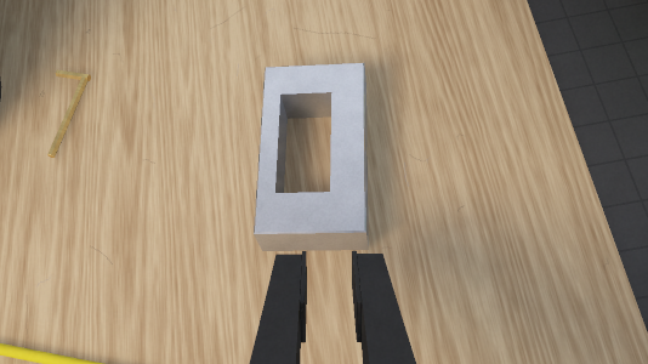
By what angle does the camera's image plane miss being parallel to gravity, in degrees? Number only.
64
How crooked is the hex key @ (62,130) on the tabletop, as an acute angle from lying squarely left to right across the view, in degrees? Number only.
77
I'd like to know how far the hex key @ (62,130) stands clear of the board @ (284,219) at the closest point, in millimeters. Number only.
73
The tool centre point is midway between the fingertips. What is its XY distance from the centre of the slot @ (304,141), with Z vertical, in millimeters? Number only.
52
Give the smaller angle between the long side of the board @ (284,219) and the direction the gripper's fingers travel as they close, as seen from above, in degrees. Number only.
88
